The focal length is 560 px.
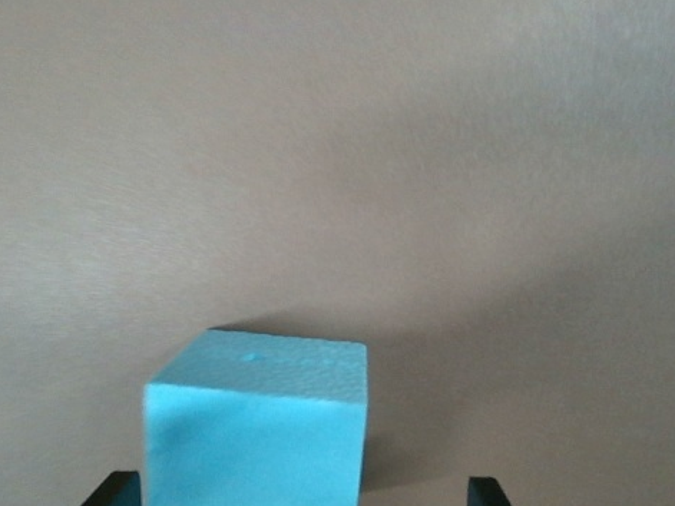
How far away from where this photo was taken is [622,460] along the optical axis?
203 millimetres

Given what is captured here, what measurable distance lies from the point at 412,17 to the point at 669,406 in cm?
16.7

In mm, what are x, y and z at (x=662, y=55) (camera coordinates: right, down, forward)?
(108, -65, 188)

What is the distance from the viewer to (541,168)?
0.193m

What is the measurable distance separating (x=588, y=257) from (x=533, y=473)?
0.276ft

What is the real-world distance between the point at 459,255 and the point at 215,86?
10.3cm

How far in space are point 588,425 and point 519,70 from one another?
13.0 centimetres

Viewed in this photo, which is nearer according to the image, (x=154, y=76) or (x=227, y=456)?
(x=227, y=456)

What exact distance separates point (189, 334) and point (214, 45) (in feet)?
0.333

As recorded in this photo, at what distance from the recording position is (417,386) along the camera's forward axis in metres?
0.203

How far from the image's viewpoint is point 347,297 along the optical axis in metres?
0.200

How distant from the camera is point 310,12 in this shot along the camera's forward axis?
190mm

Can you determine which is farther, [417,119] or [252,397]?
[417,119]

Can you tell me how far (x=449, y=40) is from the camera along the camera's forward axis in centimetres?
19.0

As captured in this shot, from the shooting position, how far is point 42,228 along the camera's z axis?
0.662 feet

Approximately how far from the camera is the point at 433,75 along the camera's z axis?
0.191m

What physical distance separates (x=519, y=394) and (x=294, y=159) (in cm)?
11.8

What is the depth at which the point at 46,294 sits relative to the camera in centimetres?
20.4

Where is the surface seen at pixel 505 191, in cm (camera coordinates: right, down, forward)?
(5.8, -2.1, 19.4)

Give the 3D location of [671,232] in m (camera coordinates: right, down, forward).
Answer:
(0.117, -0.007, 0.194)
